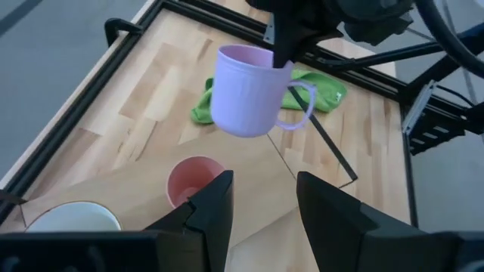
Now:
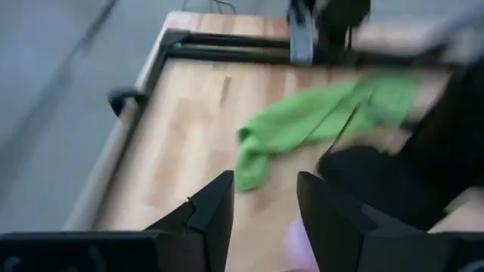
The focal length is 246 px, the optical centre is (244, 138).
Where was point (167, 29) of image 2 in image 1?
out of view
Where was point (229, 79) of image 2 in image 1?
[210, 41]
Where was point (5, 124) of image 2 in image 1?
out of view
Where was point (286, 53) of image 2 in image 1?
[261, 36]
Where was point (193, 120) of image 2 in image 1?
[173, 63]
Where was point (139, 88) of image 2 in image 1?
[134, 24]
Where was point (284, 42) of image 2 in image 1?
[261, 27]
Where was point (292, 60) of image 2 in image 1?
[264, 42]
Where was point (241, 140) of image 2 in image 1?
[208, 87]
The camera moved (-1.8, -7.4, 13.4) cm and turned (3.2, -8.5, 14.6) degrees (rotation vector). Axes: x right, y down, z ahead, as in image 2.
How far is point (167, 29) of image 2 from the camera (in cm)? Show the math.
Same point in image 1: out of view, so can't triangulate
Depth ~ 60.7 cm
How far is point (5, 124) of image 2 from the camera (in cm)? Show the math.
Same point in image 1: out of view, so can't triangulate
Depth ~ 156.0 cm
